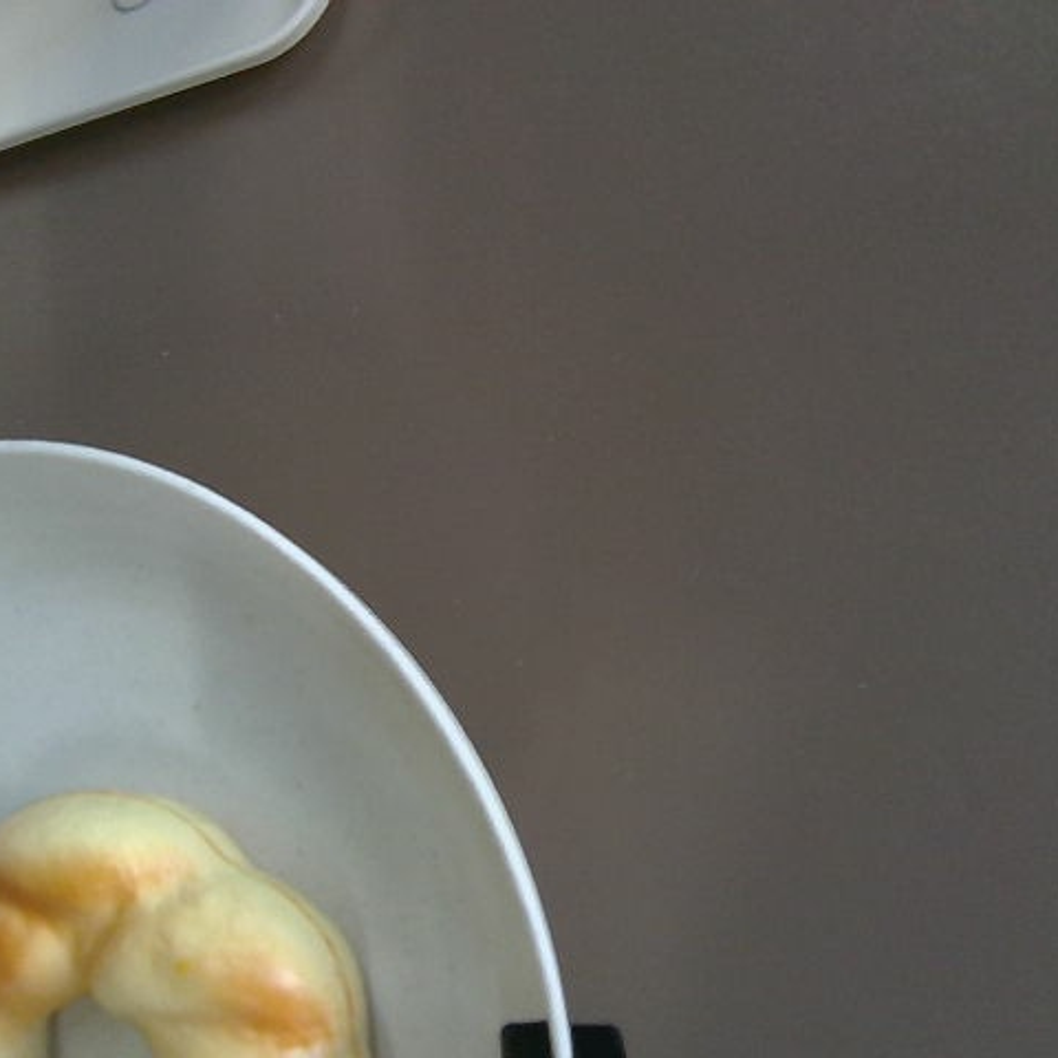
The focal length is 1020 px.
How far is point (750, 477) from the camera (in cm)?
25.7
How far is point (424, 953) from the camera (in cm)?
17.2
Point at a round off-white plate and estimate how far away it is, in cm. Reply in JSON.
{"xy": [12, 622], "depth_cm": 19.2}
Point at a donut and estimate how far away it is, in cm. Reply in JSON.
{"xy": [113, 898], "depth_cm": 16.7}
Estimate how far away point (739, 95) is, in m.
0.26
